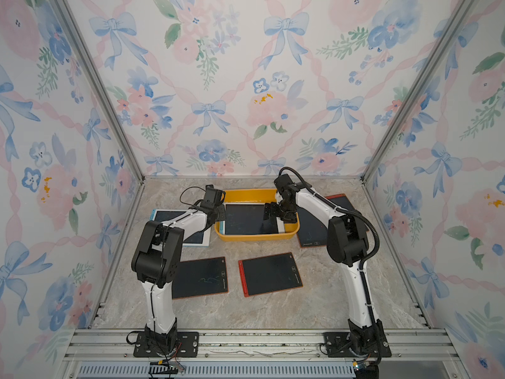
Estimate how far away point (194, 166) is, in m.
1.212
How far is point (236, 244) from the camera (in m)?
0.988
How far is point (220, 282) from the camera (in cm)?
88.6
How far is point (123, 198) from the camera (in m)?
1.116
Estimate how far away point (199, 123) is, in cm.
102.7
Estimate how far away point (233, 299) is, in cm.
85.2
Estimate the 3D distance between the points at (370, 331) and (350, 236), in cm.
26.7
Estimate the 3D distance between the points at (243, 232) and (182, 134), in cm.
52.1
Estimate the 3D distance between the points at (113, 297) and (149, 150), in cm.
65.7
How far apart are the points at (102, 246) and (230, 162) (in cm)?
67.5
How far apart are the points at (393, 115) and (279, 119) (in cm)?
47.6
